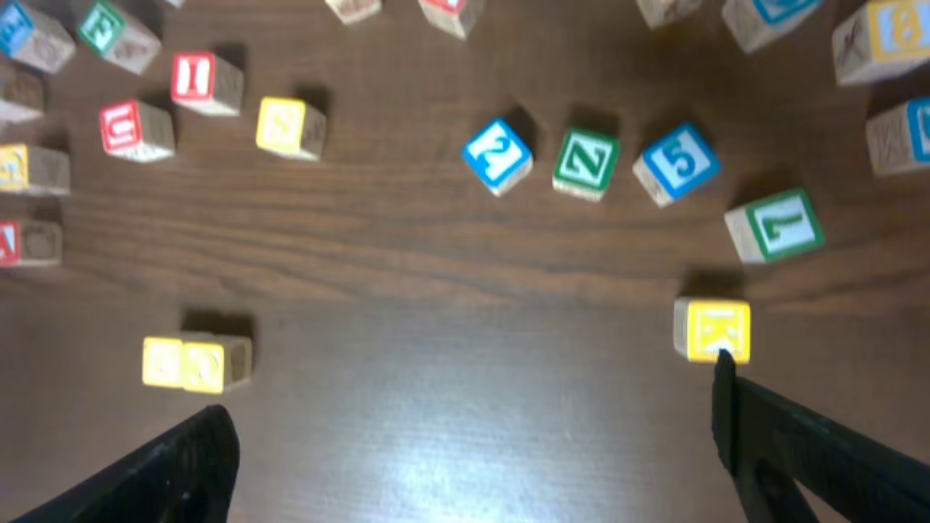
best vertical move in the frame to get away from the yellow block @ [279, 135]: down
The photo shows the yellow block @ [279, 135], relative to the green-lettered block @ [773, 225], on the left.
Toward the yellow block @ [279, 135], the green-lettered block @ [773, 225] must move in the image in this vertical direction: up.
